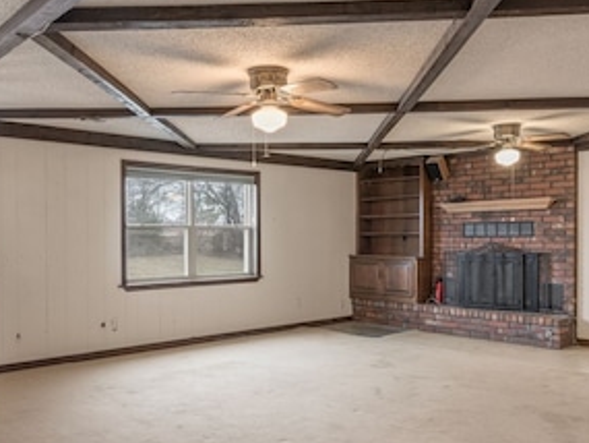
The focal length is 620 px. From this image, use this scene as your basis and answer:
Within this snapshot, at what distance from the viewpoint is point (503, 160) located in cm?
607

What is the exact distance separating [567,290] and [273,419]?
13.9ft

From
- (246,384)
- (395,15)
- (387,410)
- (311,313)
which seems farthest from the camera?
(311,313)

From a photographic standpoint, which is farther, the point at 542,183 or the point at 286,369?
the point at 542,183

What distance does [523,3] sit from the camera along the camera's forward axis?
2.76m

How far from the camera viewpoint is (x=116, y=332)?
20.6 feet

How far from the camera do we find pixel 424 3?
9.28 ft

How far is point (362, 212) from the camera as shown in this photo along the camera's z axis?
8966 mm

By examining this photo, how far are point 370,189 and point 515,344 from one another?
10.2 feet

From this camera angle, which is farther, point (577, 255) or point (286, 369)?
point (577, 255)

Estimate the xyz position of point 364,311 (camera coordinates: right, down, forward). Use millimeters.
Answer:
(984, 1261, 8560)

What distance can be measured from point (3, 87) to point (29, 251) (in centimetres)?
189

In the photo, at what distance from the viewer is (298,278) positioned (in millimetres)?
8117

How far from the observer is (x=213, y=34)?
3227 mm

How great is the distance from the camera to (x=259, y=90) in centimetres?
389

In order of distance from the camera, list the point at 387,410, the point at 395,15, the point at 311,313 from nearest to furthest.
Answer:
the point at 395,15
the point at 387,410
the point at 311,313

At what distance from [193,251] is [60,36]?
161 inches

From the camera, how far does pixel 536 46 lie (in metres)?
3.48

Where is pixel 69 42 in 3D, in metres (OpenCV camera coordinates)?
(-1.18, -0.94, 3.30)

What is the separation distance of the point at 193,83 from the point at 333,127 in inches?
78.1

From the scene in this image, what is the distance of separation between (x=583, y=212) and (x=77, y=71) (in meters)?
5.45

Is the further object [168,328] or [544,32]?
[168,328]

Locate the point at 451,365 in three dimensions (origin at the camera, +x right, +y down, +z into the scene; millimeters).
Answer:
(1467, 1343, 5687)
